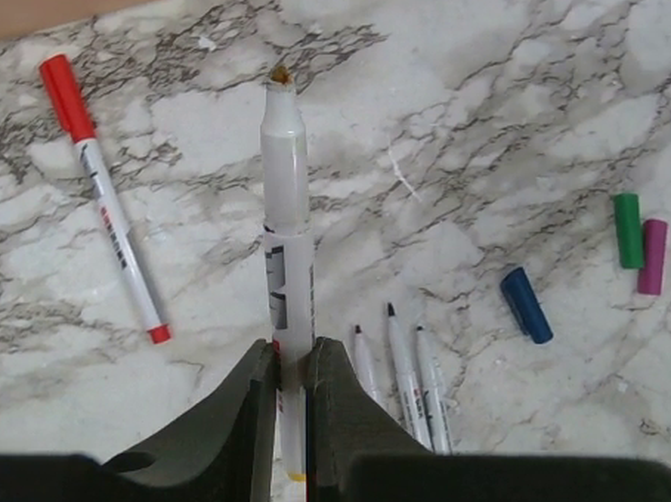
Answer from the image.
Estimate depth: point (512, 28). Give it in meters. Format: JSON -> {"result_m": 0.322}
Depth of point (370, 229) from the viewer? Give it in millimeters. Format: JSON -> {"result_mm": 300}
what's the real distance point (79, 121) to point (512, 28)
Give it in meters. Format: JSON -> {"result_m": 0.229}
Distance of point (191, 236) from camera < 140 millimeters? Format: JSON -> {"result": false}
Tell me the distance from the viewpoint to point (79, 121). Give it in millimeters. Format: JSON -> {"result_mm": 264}
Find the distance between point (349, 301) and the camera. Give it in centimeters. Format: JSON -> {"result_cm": 29.5}
